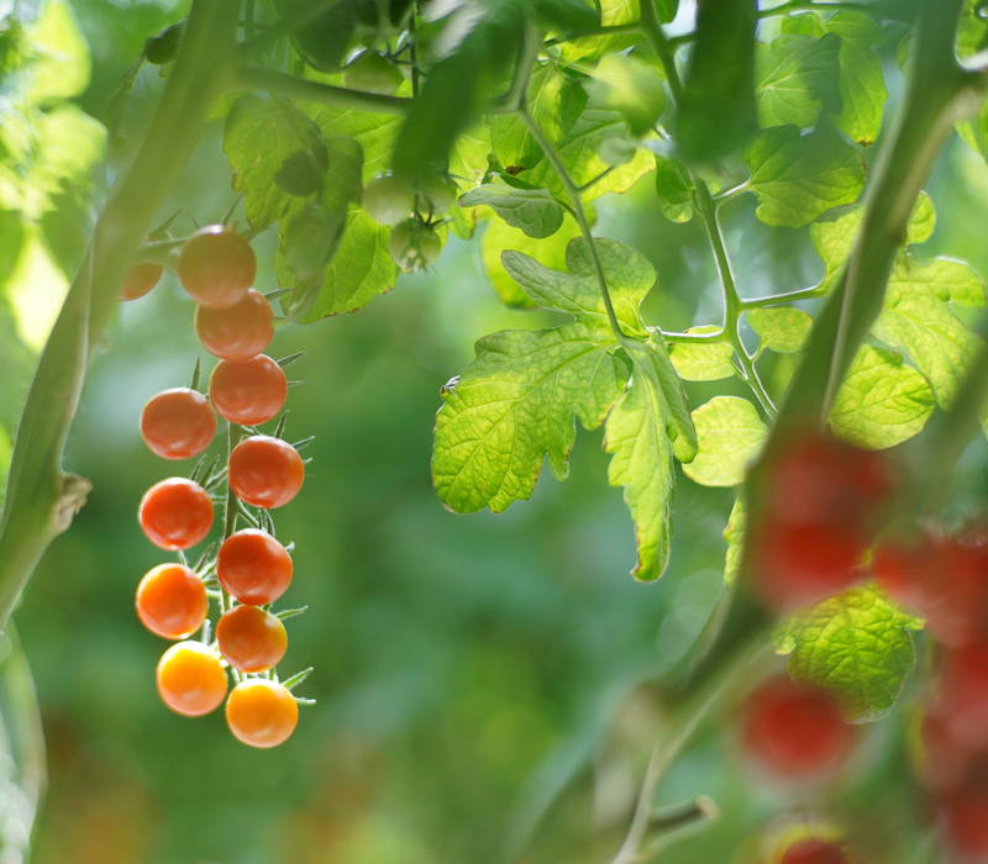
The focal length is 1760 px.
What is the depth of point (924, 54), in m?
0.416
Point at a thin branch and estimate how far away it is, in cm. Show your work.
Location: (319, 91)
Edge pixels: (236, 75), (410, 109)
Size in the image = √((410 − 236)² + (109 − 75)²) = 177 px
Actual size ≈ 5.0 cm
Distance = focal length × actual size ÷ size in the image = 1760 × 5.0 ÷ 177 = 49.7 cm
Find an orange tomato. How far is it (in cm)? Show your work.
Location: (172, 601)
Edge pixels: (157, 567), (185, 636)
Size in the image = √((185 − 157)² + (636 − 567)²) = 74 px
Actual size ≈ 2.7 cm
Distance = focal length × actual size ÷ size in the image = 1760 × 2.7 ÷ 74 = 64.2 cm
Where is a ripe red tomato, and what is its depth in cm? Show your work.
Location: (826, 480)
Edge pixels: (766, 475), (895, 485)
Size in the image = √((895 − 766)² + (485 − 475)²) = 129 px
Actual size ≈ 2.8 cm
Distance = focal length × actual size ÷ size in the image = 1760 × 2.8 ÷ 129 = 38.2 cm
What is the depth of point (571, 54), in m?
0.569
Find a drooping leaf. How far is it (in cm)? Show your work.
Location: (644, 464)
Edge pixels: (636, 353), (651, 580)
Size in the image = √((651 − 636)² + (580 − 353)²) = 227 px
Actual size ≈ 7.5 cm
Distance = focal length × actual size ÷ size in the image = 1760 × 7.5 ÷ 227 = 58.1 cm
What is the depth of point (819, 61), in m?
0.559
